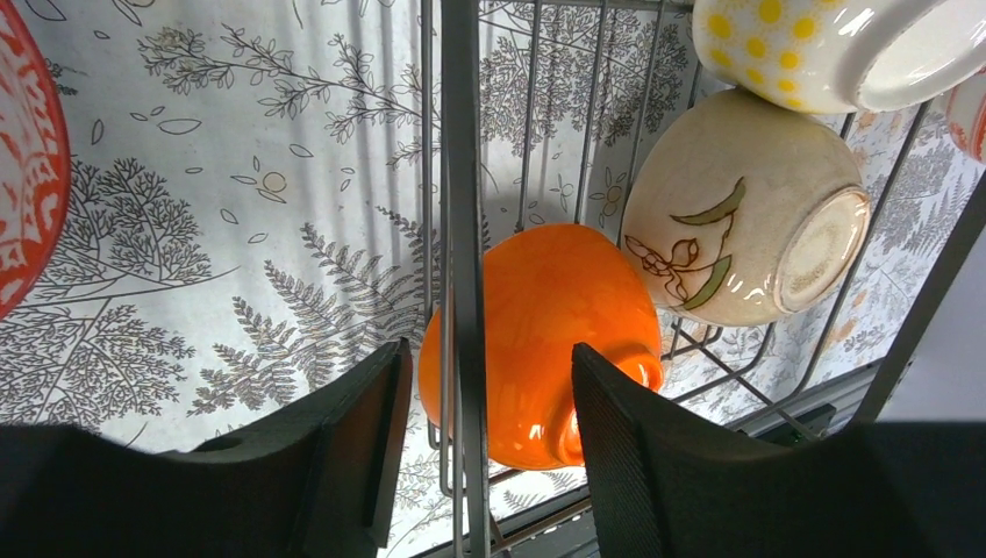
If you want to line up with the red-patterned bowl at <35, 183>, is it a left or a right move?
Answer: left
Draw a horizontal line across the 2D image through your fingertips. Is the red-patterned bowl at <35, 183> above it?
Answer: yes
